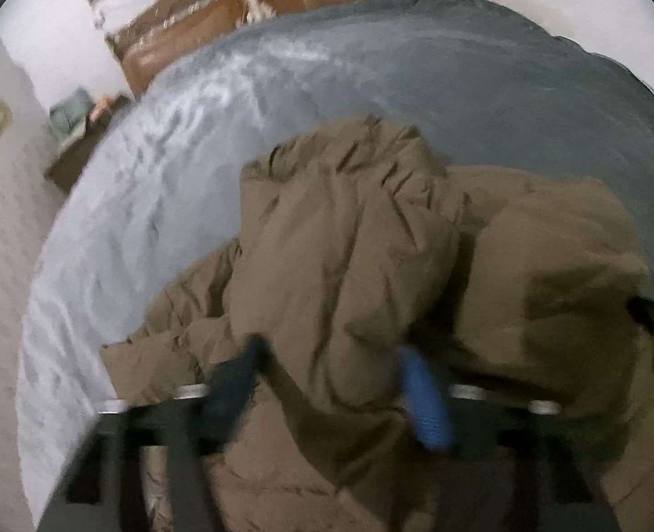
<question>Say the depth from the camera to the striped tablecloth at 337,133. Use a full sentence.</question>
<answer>There isn't a striped tablecloth in this view.</answer>
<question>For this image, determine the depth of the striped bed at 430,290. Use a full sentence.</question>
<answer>I can't find the striped bed in this picture.</answer>
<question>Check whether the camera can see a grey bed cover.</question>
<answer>Yes.</answer>
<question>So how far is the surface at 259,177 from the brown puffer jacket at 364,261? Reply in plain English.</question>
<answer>Straight-line distance, the surface at 259,177 to the brown puffer jacket at 364,261: 203 millimeters.</answer>
